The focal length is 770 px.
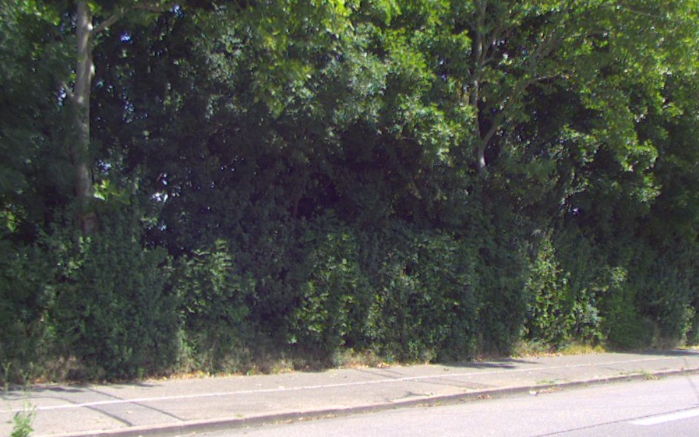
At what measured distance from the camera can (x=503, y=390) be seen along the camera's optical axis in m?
14.2

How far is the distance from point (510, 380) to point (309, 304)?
13.8 ft

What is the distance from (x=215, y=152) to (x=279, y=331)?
3.61 meters

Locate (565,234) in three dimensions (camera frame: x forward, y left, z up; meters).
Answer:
(23.42, -6.24, -0.48)

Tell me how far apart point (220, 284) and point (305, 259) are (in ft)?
7.99

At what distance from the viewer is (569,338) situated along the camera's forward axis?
23.3 m

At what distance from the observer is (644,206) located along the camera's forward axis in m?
25.6

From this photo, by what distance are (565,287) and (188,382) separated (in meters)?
13.5

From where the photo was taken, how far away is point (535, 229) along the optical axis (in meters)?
22.4

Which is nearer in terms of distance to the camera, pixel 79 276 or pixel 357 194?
pixel 79 276

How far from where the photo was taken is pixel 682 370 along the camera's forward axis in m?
19.7

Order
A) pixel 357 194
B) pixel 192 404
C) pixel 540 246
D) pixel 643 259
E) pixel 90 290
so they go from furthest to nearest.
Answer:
pixel 643 259, pixel 540 246, pixel 357 194, pixel 90 290, pixel 192 404

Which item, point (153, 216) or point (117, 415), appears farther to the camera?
point (153, 216)

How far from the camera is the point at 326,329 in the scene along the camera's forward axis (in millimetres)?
16319

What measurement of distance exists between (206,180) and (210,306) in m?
2.38

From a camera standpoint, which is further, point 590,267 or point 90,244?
point 590,267

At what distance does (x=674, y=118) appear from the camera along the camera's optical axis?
28.5 meters

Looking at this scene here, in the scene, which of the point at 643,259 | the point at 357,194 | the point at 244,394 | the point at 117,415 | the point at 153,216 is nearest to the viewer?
the point at 117,415

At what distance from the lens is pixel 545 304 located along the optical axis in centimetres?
2212

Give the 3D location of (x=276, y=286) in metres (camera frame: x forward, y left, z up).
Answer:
(15.25, 1.46, -1.30)

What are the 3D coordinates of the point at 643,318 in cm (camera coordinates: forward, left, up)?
(2698, -984, -331)

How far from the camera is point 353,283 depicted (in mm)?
16826

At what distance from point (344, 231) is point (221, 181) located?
3097mm
